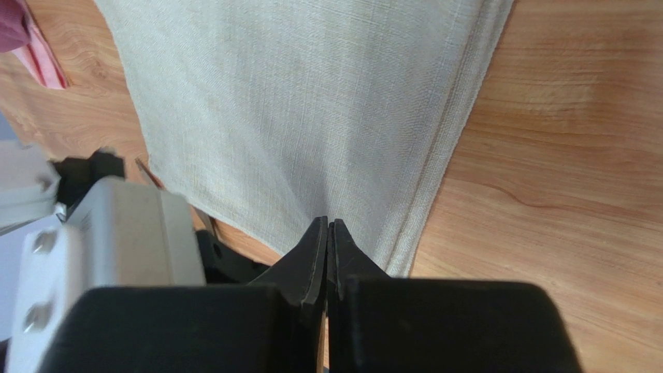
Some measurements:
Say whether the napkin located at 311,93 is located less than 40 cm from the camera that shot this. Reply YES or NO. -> YES.
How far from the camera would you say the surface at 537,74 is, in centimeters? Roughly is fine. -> Roughly 12 cm.
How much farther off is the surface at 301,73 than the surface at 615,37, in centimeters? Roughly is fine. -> The surface at 301,73 is farther by 7 cm.
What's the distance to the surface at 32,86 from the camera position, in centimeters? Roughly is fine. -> It's about 41 cm away.
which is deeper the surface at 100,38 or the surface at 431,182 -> The surface at 100,38, it's more distant.
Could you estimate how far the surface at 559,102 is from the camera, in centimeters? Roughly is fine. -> Close to 12 cm.
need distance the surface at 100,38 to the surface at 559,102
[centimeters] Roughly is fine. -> About 31 cm apart.
